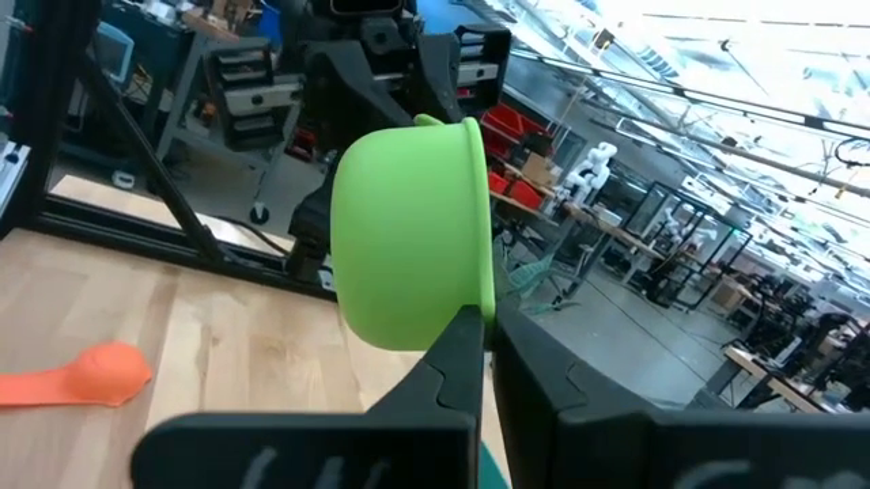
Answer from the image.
### How far from the camera would you say the green cup near (412, 235) is, in millimetres?
The depth is 109 millimetres.

### Quick one: is the green cup near (412, 235) under 100 millimetres wide?
Yes.

### Quick question, how long is the green cup near (412, 235), in millimetres?
I'd say 62 millimetres.

